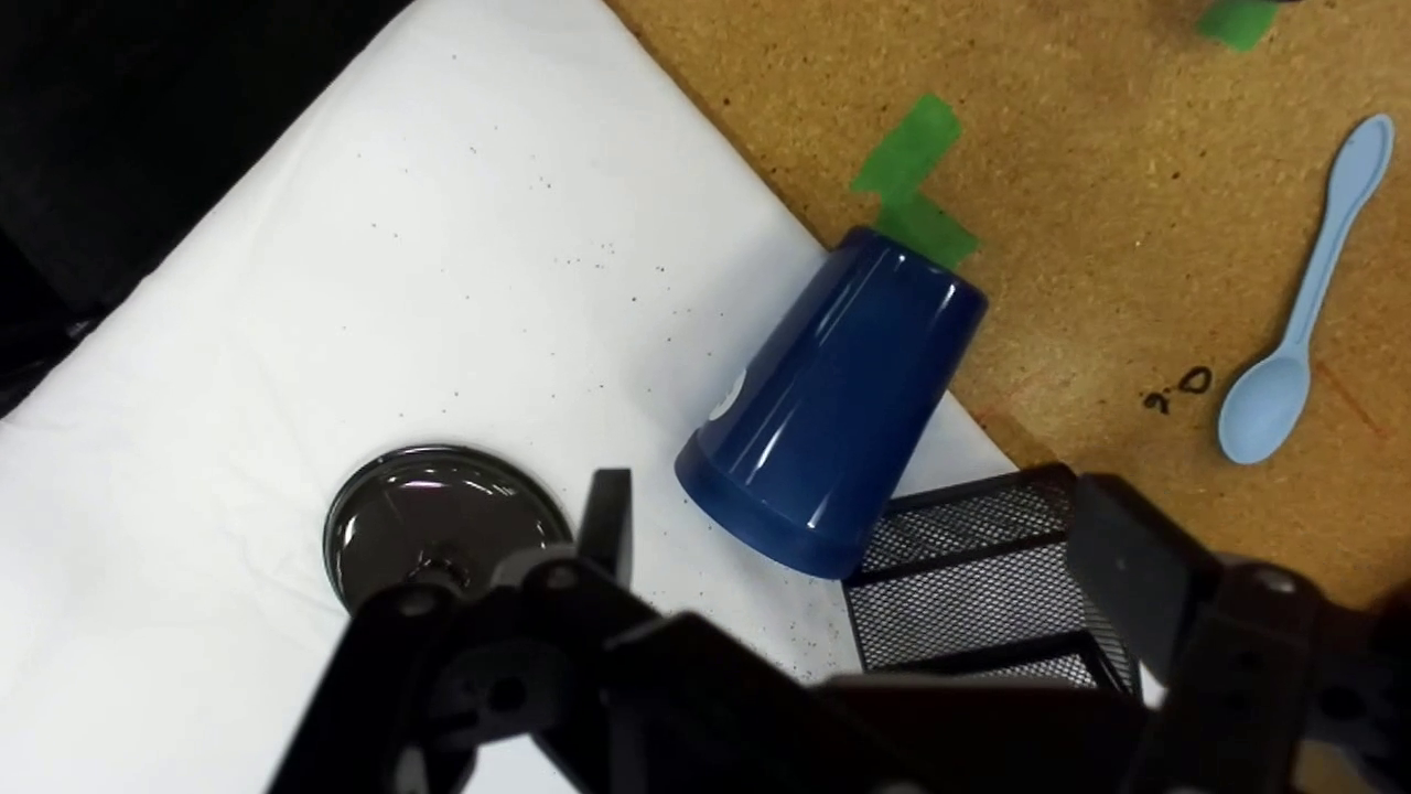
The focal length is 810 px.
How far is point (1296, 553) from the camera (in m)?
0.384
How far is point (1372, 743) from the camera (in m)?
0.113
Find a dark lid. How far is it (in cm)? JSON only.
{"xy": [448, 519], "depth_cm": 37.2}
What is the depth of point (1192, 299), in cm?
34.4
